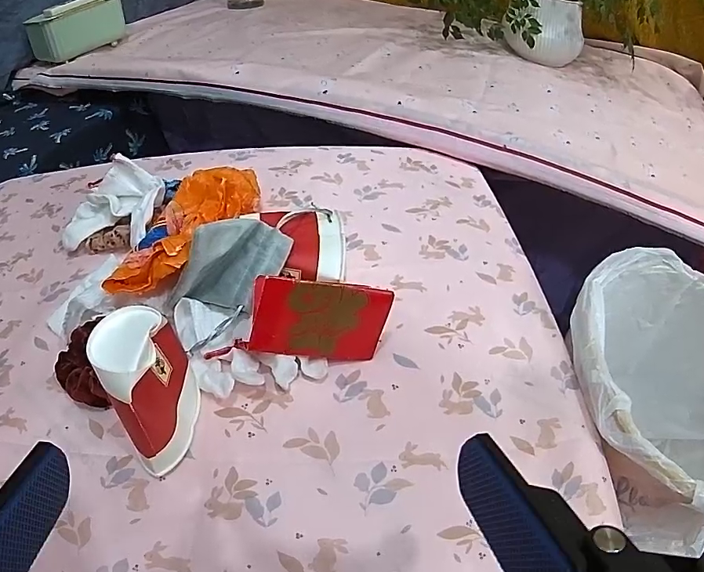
Please report the distance between the lens and the potted plant at (544, 26). Use mm.
727 mm

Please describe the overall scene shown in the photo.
A cluttered pile of crumpled and discarded-looking items lies on a surface covered with a pink patterned cloth, with two dark gripper fingers visible at the lower edge. A lined bin stands to the right, and another pink-covered surface holding a plant and a green container is in the background.

how far away is the green box at (74, 26) from the camera in this shot
Use mm.
744 mm

which is deeper the surface at (172, 16) or the tipped red-and-white paper cup at (152, 391)
the surface at (172, 16)

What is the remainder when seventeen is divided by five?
The remainder is two.

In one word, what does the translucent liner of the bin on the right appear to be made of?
Plastic

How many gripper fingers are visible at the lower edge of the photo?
There are two gripper fingers visible.

Assess if the pink cloth at (415, 81) is at a larger distance from the camera than the red box at (320, 317). Answer yes or no.
yes

